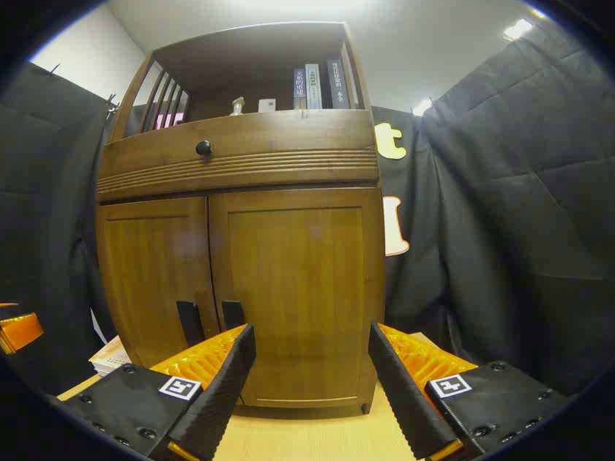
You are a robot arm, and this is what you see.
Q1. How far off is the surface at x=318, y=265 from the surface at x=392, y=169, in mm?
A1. 868 millimeters

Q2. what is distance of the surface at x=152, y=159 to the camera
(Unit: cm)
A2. 30.1 centimeters

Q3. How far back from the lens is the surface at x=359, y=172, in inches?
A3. 12.2 inches

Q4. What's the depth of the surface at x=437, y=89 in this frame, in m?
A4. 0.944 meters

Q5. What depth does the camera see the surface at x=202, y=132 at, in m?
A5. 0.306 meters

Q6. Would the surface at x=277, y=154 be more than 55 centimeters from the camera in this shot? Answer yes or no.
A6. no

